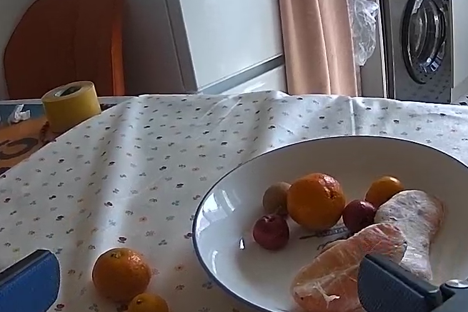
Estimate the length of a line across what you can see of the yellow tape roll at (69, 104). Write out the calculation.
Actual size ≈ 7.6 cm
Edge pixels: (46, 114), (96, 97)
Apparent size = √((96 − 46)² + (114 − 97)²) = 53 px
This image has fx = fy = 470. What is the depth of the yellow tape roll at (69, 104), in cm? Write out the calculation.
Distance = focal length × actual size ÷ apparent size = 470 × 7.6 ÷ 53 = 67.4 cm
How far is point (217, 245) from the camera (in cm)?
30.7
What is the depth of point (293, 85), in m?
1.342
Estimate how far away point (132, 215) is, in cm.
40.6
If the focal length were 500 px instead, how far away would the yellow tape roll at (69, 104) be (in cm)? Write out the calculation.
Distance = focal length × actual size ÷ apparent size = 500 × 7.6 ÷ 53 = 71.7 cm
